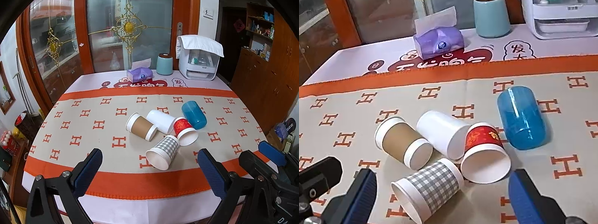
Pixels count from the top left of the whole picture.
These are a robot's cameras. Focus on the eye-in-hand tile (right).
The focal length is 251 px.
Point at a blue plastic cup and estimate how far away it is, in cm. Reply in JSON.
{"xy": [521, 118], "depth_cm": 38.2}
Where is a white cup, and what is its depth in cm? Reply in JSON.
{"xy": [444, 132], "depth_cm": 39.8}
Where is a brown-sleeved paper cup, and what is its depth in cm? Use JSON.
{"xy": [403, 143], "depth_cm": 39.7}
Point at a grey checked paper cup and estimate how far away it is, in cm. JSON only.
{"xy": [431, 190], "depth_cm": 31.3}
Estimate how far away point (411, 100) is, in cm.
58.0
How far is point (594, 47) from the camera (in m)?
0.602
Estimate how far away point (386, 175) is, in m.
0.420
